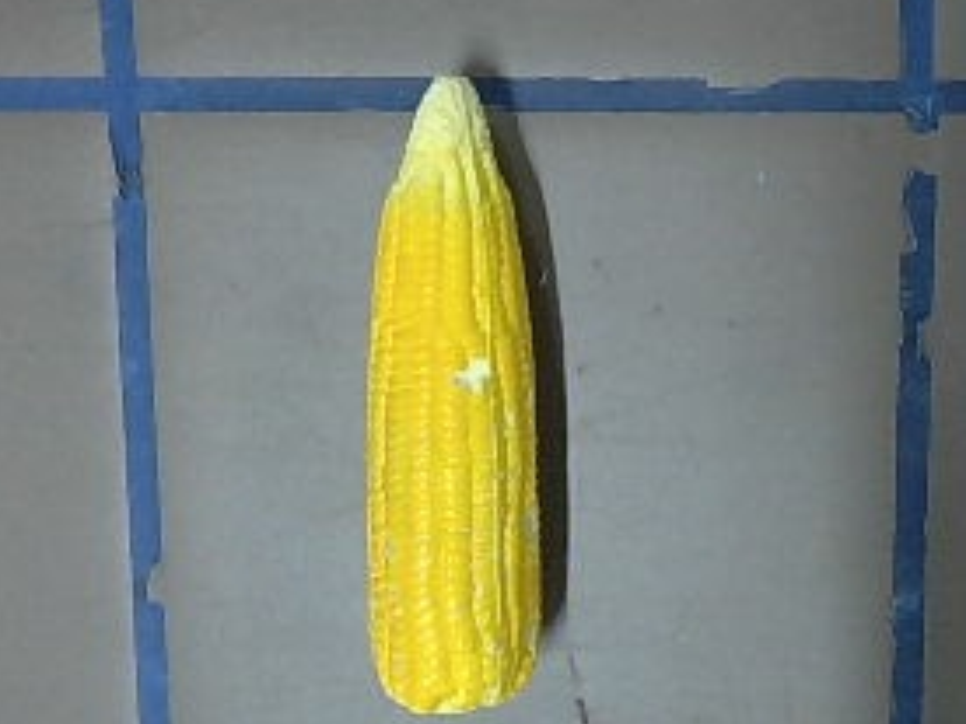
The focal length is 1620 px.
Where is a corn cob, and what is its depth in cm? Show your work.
Pixel: (456, 592)
Edge pixels: (455, 78), (455, 711)
Apparent size = 711 − 78 = 633 px
Actual size ≈ 18.6 cm
Distance = focal length × actual size / apparent size = 1620 × 18.6 / 633 = 47.6 cm
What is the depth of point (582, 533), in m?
0.506
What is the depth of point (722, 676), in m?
0.512
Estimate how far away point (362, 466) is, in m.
0.506
